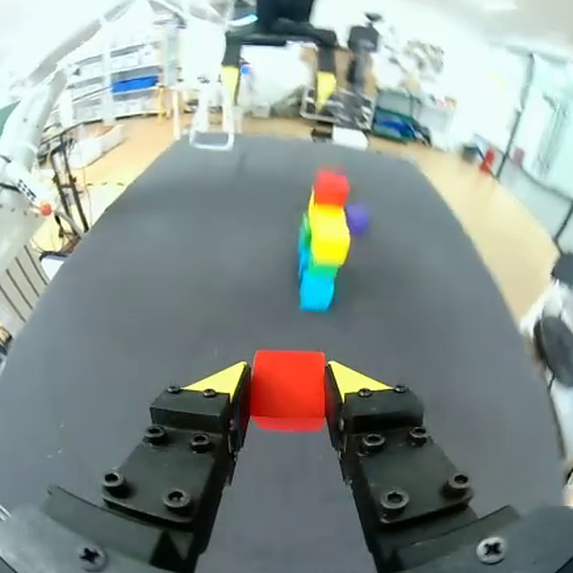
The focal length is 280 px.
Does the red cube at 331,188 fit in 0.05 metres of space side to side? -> yes
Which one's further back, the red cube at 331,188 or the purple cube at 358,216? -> purple cube
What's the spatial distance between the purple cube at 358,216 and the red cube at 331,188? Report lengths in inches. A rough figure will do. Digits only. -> 6
